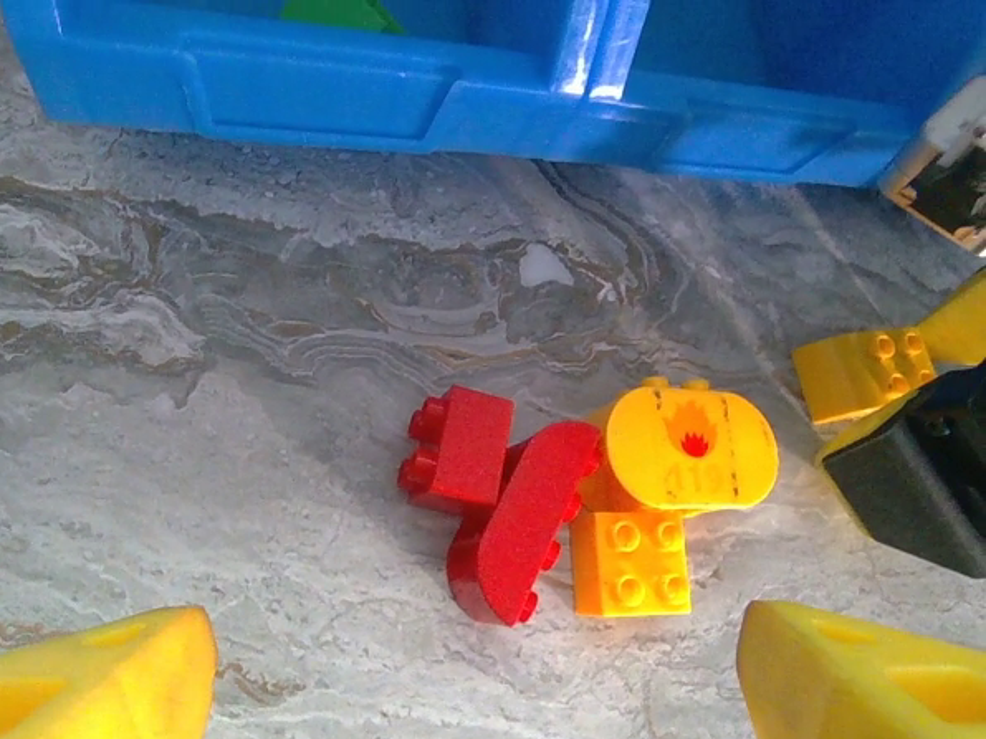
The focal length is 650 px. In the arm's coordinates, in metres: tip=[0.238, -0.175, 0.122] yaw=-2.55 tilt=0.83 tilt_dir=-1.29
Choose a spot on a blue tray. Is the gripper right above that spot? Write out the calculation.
Blue tray: at (738, 90)
Where the gripper would land: (358, 629)
Error right in the image: about 0.110 m
Error up in the image: about 0.174 m
Image right, in the arm's axes = (cos(yaw), sin(yaw)) = (cos(-2.55), sin(-2.55)) = (-0.830, -0.558)
Image up, in the arm's axes = (-sin(yaw), cos(yaw)) = (0.558, -0.830)
Move = error right * image right + error up * image up = 0.110 * (-0.830, -0.558) + 0.174 * (0.558, -0.830) = (0.006, -0.206) m
Target = tip + move = (0.238, -0.175) + (0.006, -0.206) = (0.244, -0.381) m
Length of the move = sqrt(0.006^2 + (-0.206)^2) = 0.206 m
Lined up (within 0.02 m)? 0.206 >= 0.02, so no
